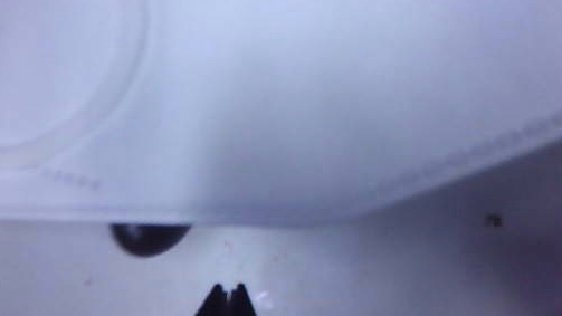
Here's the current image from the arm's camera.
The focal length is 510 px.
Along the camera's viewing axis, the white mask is 117 millimeters out.
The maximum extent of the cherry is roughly 14 millimeters.
